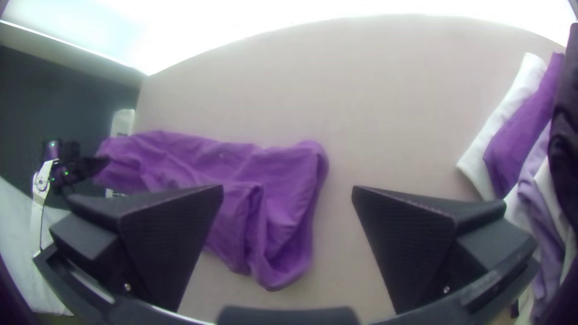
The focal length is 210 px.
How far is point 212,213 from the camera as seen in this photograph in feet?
0.299

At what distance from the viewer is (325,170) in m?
0.240

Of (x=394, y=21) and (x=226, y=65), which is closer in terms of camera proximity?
(x=394, y=21)

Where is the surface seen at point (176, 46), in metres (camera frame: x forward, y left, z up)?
(0.606, 0.402, 0.326)

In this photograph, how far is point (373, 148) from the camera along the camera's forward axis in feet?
0.741

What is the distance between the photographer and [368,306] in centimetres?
18.7

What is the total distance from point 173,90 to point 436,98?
0.555 metres

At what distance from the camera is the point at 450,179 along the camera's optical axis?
17.5 centimetres

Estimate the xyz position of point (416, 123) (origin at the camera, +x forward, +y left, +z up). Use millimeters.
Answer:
(204, -146, 17)

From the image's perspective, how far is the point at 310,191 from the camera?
23.6 centimetres

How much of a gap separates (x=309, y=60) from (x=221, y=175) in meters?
0.223

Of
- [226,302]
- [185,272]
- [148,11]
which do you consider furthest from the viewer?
[148,11]

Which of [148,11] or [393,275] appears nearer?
[393,275]

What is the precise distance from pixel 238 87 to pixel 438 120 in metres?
0.307

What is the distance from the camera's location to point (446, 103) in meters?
0.188

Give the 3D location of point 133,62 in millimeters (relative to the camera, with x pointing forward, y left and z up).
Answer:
(728, 739, 358)

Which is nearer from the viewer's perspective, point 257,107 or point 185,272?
point 185,272

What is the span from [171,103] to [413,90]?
1.688 ft

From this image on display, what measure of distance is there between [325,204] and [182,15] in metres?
0.582

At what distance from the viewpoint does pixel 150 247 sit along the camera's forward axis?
0.154 ft

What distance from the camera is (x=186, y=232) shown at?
67 millimetres

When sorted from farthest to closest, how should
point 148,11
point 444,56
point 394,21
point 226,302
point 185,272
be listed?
point 148,11
point 226,302
point 394,21
point 444,56
point 185,272

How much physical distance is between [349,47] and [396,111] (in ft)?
0.361
